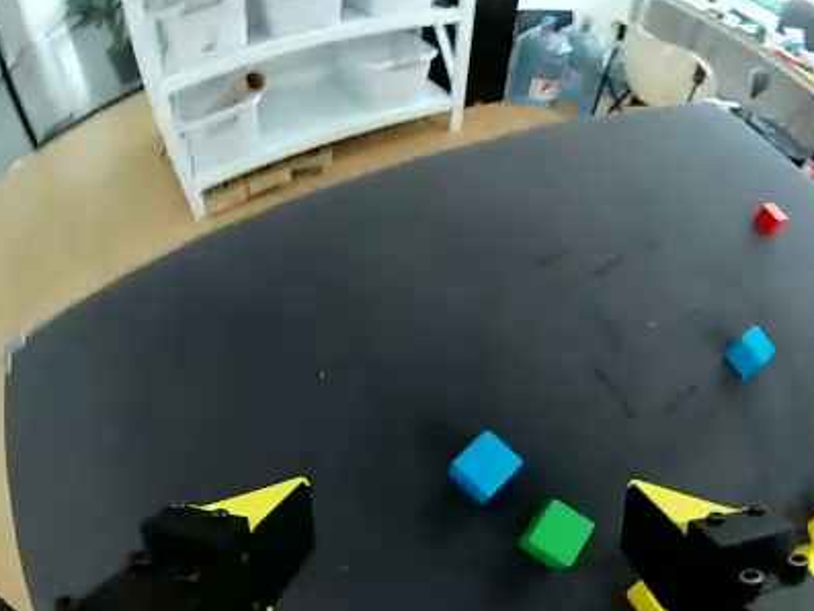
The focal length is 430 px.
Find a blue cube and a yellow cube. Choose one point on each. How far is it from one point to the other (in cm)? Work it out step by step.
Blue cube: at (484, 464), depth ≈ 23.9 cm
Yellow cube: at (636, 597), depth ≈ 22.0 cm
Gap in the image plane ≈ 13.4 cm
Depth gap = 23.9 - 22.0 = 1.9 cm
Straight-line distance = sqrt(gap in the image plane^2 + depth gap^2) = sqrt(13.4^2 + 1.9^2) = 13.5 cm
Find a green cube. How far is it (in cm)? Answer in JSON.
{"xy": [558, 534], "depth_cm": 22.1}
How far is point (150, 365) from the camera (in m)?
0.27
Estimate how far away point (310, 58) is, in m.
1.53
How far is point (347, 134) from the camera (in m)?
1.48
